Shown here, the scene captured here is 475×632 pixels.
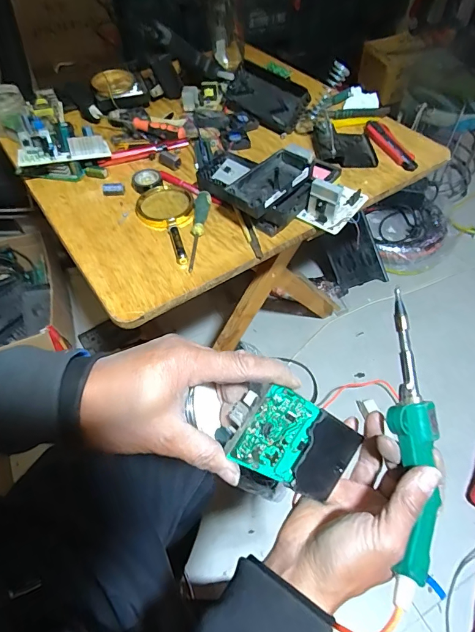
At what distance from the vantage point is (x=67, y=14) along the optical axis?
1.335 m

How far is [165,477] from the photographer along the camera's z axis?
0.528 m

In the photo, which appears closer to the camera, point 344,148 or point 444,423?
point 344,148

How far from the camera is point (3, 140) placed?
0.765 m

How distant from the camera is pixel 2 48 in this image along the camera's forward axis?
1.015m

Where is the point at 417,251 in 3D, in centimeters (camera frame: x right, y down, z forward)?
(56.0, -20.1, 122.4)

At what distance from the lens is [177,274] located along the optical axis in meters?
0.544

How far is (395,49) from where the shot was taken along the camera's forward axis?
151.5 centimetres

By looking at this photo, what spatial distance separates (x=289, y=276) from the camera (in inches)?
35.24

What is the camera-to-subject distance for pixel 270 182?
0.590 m

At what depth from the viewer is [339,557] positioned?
28.1cm

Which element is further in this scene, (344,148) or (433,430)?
(344,148)

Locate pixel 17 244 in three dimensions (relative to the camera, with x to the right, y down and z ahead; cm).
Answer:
(-64.3, -20.8, 115.0)

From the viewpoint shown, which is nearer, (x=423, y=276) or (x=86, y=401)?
(x=86, y=401)

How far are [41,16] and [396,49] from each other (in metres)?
1.276

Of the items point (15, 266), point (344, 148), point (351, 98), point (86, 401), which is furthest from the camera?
point (15, 266)

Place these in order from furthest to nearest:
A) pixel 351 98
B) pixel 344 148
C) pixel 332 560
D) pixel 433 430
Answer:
pixel 351 98 → pixel 344 148 → pixel 433 430 → pixel 332 560

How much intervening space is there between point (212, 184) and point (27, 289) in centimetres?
70.1

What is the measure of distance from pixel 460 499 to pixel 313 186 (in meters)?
0.745

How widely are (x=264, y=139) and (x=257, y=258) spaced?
0.314m

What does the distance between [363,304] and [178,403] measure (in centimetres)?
99.5

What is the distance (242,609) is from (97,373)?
0.201 m

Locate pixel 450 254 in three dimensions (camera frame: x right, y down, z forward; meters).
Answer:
(0.680, -0.197, 1.260)
